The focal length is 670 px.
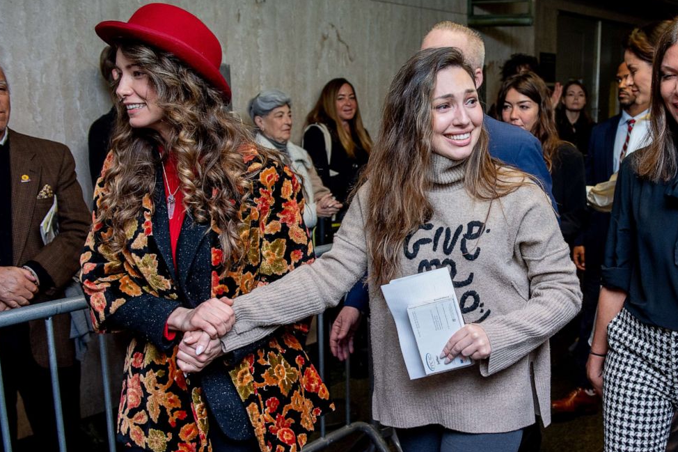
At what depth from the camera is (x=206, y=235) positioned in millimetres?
1908

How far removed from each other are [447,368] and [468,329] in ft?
0.42

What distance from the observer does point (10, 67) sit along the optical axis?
151 inches

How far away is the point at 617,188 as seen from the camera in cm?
218

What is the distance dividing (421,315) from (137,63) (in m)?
1.08

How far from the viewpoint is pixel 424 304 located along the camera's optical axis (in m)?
1.83

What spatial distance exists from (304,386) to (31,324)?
153cm

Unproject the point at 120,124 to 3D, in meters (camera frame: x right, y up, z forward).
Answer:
(-0.69, 0.32, 2.10)

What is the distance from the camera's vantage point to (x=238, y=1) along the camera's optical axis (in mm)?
5042

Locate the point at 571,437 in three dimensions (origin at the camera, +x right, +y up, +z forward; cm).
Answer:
(134, -121, 383)

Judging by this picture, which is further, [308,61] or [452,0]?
[452,0]

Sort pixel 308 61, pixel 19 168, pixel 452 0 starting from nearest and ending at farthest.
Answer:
pixel 19 168 → pixel 308 61 → pixel 452 0

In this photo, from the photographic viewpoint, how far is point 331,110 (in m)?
5.49

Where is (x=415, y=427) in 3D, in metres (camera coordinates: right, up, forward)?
(0.23, -0.61, 2.04)

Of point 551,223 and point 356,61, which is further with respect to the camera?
point 356,61

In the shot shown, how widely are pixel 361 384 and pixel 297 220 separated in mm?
2973

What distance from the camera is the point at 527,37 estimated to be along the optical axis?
8943 millimetres

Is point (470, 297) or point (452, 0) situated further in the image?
point (452, 0)

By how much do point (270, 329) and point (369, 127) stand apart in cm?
470

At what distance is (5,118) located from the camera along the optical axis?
3047 mm

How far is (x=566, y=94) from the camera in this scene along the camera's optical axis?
23.7 feet

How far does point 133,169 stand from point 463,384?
1162 mm

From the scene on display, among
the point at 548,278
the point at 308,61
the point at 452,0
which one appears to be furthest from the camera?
the point at 452,0
